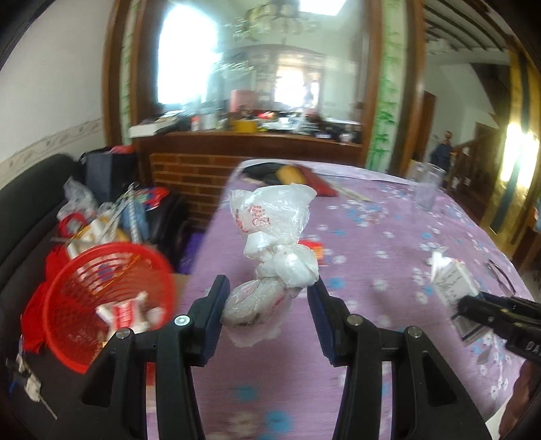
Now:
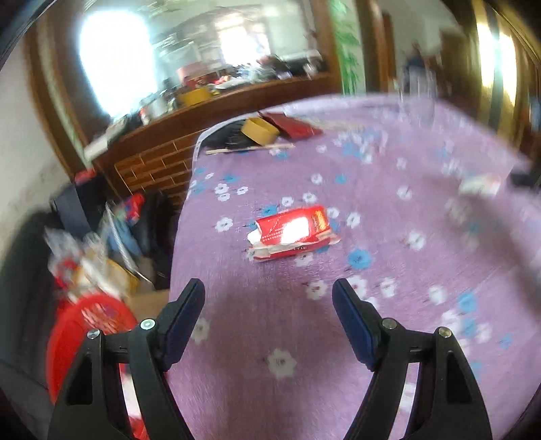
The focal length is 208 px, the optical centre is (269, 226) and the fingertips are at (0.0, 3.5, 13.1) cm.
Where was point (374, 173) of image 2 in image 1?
[365, 235]
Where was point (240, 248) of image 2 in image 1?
[253, 259]
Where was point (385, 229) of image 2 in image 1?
[359, 272]
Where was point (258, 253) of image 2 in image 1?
[265, 265]
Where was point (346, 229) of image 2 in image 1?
[333, 263]
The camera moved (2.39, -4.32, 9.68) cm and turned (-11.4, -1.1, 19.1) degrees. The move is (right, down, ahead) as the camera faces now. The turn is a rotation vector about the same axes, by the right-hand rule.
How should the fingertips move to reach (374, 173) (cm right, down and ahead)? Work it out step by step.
Match in image 1: (365, 235)
Lens distortion: too large to triangulate
Depth by eye: about 28.8 cm
Right of the camera: about 16.4 cm
Down from the camera: about -8.2 cm
From the fingertips = (right, down, depth) - fingertips = (16.4, -8.2, 28.8) - (0.0, 3.5, 13.1) = (16.4, -11.7, 15.7) cm
If I closed now, would that point be between the fingertips? no
